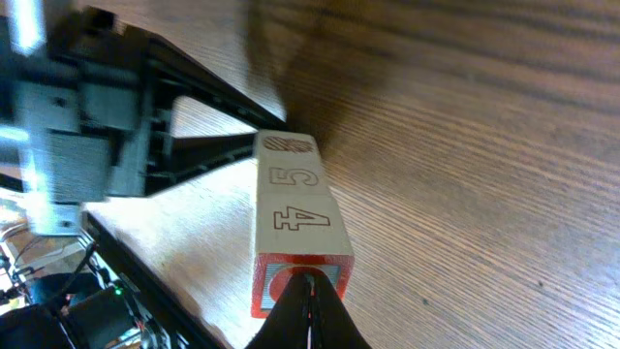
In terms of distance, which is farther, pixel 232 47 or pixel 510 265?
pixel 232 47

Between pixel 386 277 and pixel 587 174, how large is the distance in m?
0.100

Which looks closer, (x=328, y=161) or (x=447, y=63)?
(x=447, y=63)

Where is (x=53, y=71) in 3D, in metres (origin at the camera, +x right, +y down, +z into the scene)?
(-0.071, -0.028, 0.087)

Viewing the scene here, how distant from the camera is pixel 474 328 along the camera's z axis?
0.147 meters

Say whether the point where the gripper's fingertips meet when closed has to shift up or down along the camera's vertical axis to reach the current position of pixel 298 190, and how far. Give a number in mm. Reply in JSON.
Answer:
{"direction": "up", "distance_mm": 28}

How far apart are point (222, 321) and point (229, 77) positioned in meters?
0.243

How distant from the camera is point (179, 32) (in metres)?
0.218

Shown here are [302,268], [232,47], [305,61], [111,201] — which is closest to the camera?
[302,268]

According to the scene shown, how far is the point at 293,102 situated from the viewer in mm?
174

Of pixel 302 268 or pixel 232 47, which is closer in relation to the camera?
pixel 302 268

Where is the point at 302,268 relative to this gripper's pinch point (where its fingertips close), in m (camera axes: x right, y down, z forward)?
(-0.001, -0.008, -0.004)

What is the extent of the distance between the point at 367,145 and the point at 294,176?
1.81 inches

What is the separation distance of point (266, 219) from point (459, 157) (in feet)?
0.272

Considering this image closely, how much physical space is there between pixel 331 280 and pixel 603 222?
3.74 inches

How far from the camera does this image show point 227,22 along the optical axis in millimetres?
187

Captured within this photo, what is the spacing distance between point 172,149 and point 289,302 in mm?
115

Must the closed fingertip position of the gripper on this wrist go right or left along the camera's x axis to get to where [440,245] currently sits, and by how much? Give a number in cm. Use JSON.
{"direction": "right", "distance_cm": 6.2}

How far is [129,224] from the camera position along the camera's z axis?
0.402 metres

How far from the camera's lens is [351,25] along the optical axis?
14.0 centimetres

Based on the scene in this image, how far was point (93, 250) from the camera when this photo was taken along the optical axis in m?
0.444

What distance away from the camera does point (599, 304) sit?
0.372ft

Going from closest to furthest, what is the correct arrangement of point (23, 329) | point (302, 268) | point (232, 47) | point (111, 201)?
point (302, 268) → point (232, 47) → point (23, 329) → point (111, 201)

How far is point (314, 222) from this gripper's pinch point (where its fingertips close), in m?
0.020

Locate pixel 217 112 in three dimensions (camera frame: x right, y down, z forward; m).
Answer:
(-0.062, -0.042, 0.218)

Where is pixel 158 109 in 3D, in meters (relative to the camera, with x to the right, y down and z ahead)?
(-0.061, -0.026, 0.128)

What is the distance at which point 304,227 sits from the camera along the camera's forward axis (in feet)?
0.324
